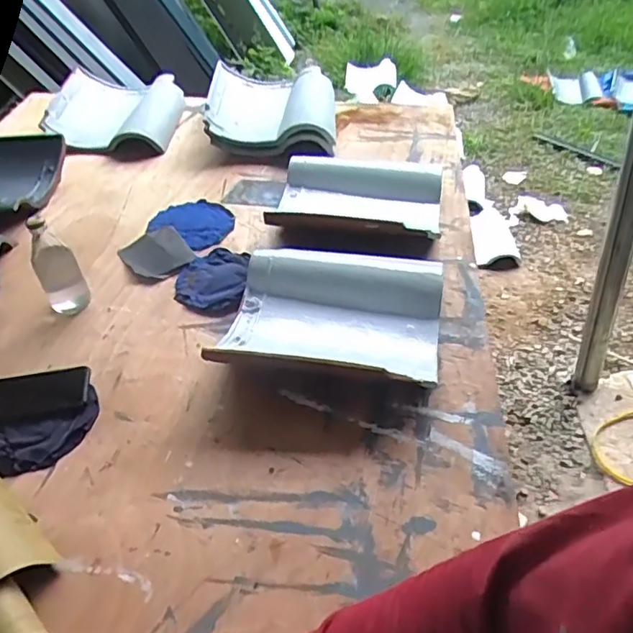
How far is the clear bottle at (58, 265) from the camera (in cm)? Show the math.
Edge pixels: (32, 216), (77, 313)
True span ≈ 17.9 cm
Apparent span = √((77 − 32)² + (313 − 216)²) = 107 px
Focal length ≈ 550 px
Depth = focal length × true span / apparent span = 550 × 17.9 / 107 = 92.0 cm
